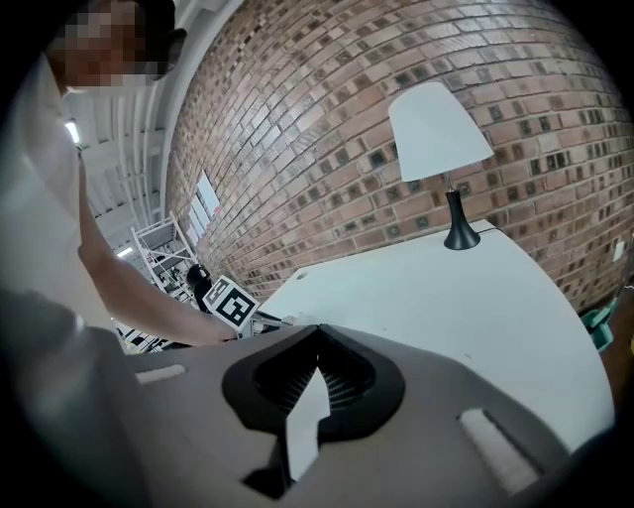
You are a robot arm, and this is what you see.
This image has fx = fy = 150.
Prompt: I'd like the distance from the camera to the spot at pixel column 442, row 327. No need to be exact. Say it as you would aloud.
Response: Seven inches.

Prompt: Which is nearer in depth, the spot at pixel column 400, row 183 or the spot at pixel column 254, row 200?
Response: The spot at pixel column 400, row 183.

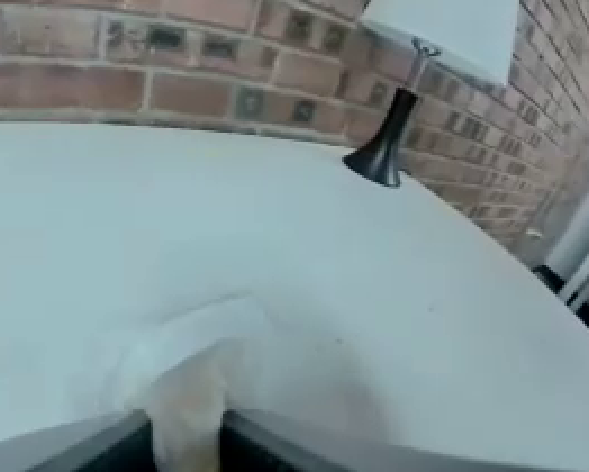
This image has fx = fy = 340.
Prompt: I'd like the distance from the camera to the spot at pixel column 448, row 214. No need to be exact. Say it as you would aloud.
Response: Twenty-one inches.

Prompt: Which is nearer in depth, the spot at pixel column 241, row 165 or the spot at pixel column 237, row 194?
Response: The spot at pixel column 237, row 194.

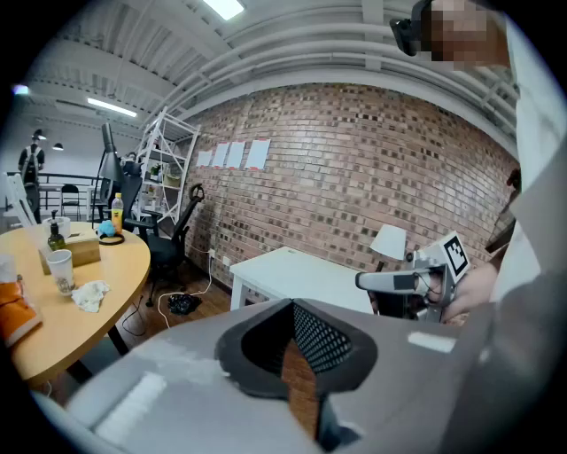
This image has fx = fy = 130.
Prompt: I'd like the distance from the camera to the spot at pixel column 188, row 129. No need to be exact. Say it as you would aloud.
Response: Forty-eight inches.

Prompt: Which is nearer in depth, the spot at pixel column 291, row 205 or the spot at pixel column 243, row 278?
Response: The spot at pixel column 243, row 278.

